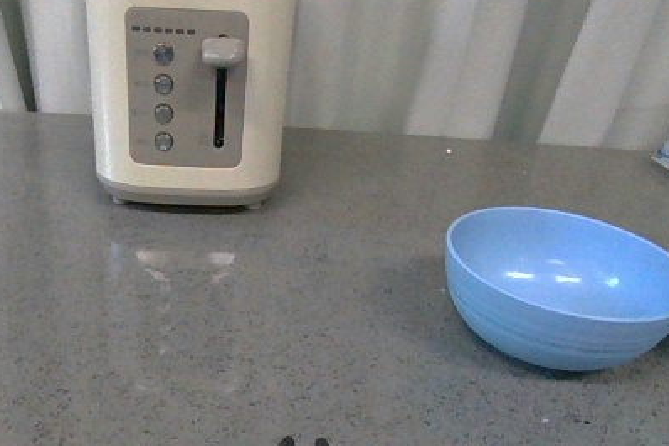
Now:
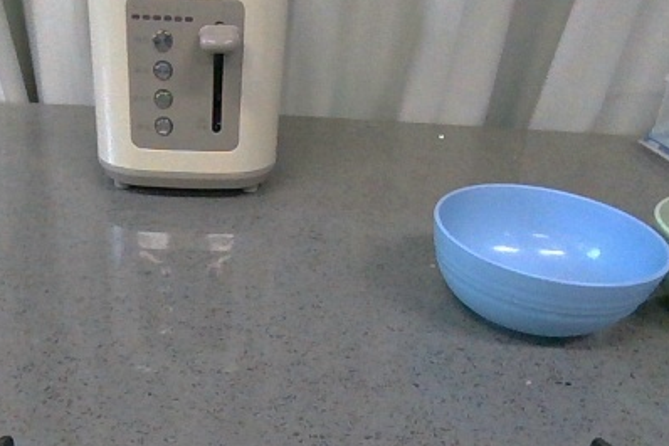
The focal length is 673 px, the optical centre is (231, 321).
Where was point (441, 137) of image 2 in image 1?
[448, 151]
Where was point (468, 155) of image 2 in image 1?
[476, 170]
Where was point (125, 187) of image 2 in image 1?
[123, 203]
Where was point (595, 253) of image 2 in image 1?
[614, 281]
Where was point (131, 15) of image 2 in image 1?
[131, 27]
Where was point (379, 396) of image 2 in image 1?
[388, 435]
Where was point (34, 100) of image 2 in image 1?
[32, 108]
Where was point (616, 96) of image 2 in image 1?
[627, 110]
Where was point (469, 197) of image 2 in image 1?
[482, 221]
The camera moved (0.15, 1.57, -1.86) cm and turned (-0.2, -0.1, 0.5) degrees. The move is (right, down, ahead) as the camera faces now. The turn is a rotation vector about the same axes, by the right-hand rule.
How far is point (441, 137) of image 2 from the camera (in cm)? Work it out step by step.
Same point in image 1: (448, 151)
Lens distortion: small
Without the rotation = (448, 151) rotated by (0.2, 0.1, -0.5) degrees = (448, 147)
Parallax in y = 147 − 137 = 10 px
Pixels from centre = 147 − 321 = -174 px
Depth = (focal length × move down − pixels from centre × move ahead) ÷ parallax = (673 × 1.57 − (-174) × (-1.86)) ÷ 10 = (1056.61 − 323.64) ÷ 10 = 732.97 ÷ 10 = 73.3 cm
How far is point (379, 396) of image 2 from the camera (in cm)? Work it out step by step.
Same point in image 1: (388, 435)
Lens distortion: small
Without the rotation = (388, 435) rotated by (0.2, 0.1, -0.5) degrees = (390, 431)
Parallax in y = 431 − 396 = 35 px
Pixels from centre = 431 − 321 = 110 px
Depth = (focal length × move down − pixels from centre × move ahead) ÷ parallax = (673 × 1.57 − 110 × (-1.86)) ÷ 35 = (1056.61 − (-204.6)) ÷ 35 = 1261.21 ÷ 35 = 36.0 cm
